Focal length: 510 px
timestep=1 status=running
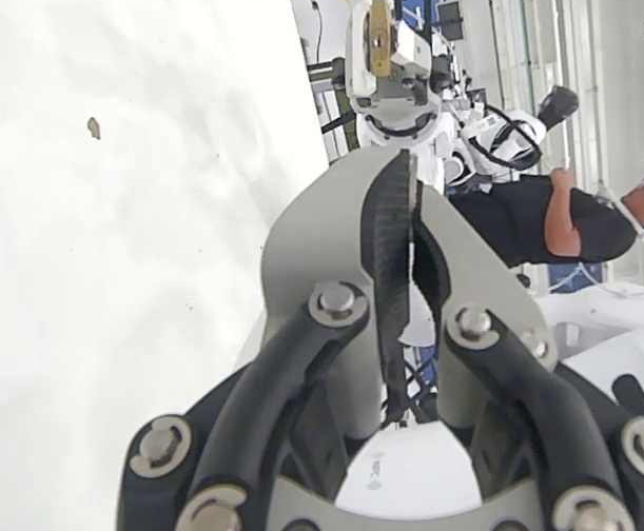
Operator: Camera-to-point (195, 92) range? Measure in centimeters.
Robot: 47.9 cm
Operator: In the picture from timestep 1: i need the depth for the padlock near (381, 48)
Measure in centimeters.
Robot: 28.6 cm
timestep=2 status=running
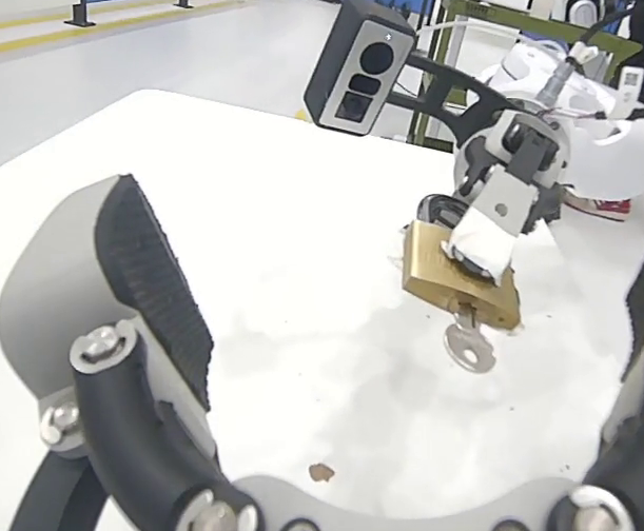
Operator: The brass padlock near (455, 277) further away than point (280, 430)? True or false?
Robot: false
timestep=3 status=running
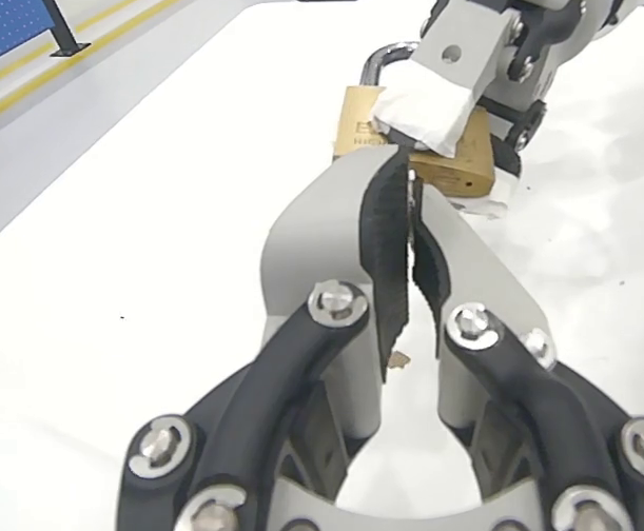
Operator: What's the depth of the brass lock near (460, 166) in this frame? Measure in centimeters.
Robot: 13.1 cm
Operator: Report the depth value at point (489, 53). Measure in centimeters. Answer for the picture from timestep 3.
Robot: 12.7 cm
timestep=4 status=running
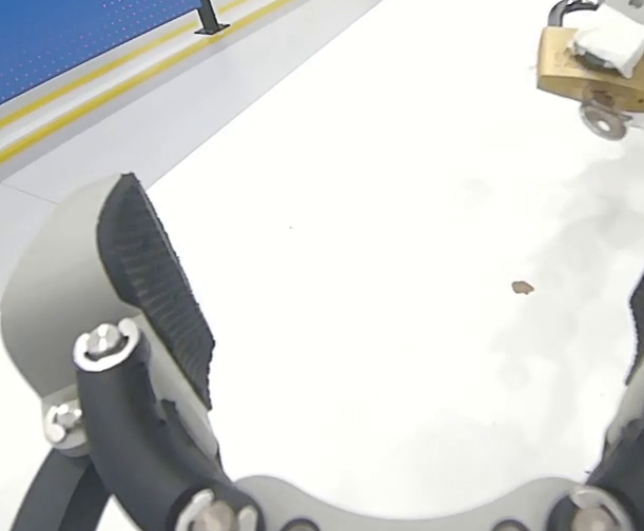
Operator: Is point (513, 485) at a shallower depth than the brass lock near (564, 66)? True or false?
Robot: false
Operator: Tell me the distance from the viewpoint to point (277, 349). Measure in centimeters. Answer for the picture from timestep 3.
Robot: 8.6 cm
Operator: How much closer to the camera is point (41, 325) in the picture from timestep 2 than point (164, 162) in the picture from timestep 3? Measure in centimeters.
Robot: 39.8 cm
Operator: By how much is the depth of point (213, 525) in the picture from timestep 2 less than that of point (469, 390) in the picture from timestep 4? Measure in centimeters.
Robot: 21.2 cm
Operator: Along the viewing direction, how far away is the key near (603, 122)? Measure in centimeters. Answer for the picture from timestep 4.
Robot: 16.4 cm
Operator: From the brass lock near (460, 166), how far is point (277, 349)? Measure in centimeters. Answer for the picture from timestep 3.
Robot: 7.3 cm
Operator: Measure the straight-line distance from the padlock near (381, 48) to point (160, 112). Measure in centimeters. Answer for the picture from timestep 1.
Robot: 21.1 cm
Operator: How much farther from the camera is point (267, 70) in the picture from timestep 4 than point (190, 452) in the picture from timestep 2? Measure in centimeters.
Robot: 216.0 cm
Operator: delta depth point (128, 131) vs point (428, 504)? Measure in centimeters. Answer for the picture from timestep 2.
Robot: 34.8 cm
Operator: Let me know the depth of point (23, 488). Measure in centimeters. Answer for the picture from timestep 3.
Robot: 28.9 cm
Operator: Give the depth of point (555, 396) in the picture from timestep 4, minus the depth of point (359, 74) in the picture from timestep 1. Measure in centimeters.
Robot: -4.7 cm
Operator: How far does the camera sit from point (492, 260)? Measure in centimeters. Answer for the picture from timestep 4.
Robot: 33.7 cm
